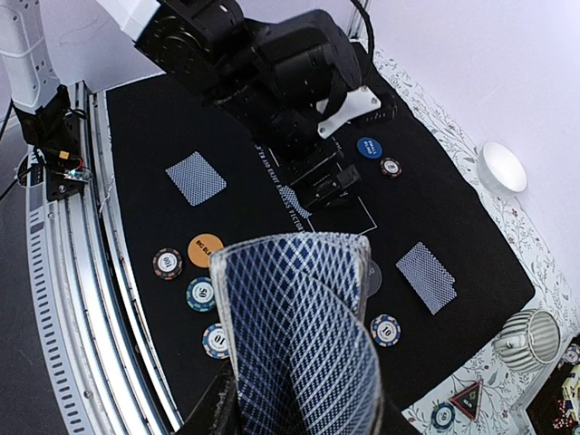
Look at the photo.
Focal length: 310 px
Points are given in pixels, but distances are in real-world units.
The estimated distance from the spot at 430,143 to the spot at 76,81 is 0.78 m.
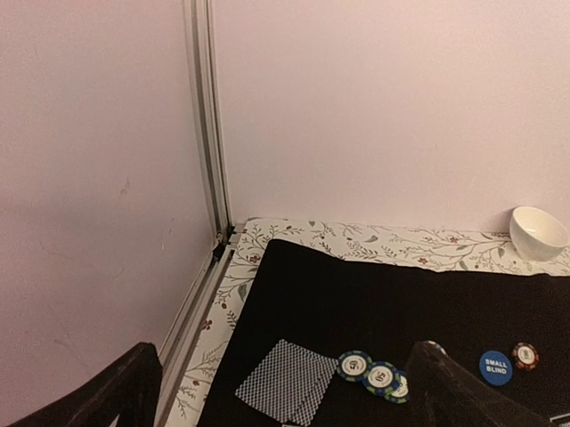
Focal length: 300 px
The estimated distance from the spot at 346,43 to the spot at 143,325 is 0.45 m.
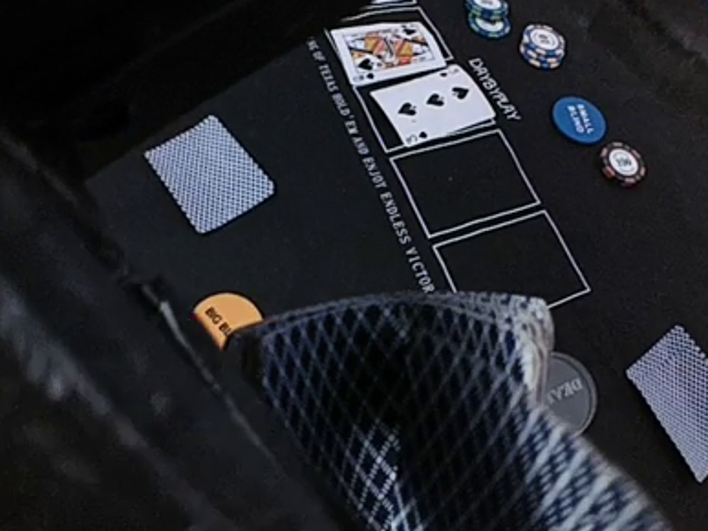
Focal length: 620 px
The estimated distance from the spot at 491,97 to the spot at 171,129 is 0.26 m.
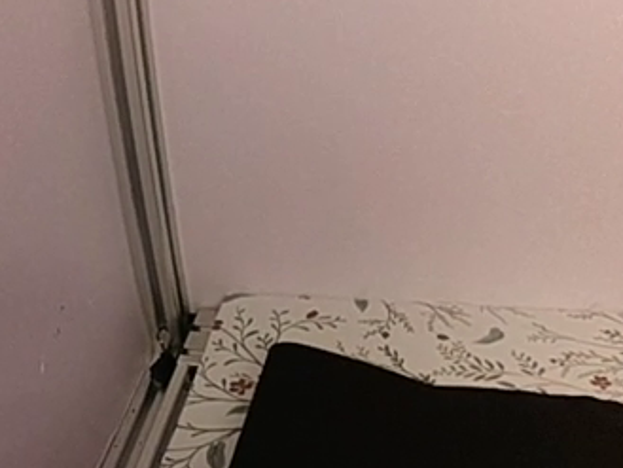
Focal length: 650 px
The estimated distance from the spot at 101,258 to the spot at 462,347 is 0.27 m.
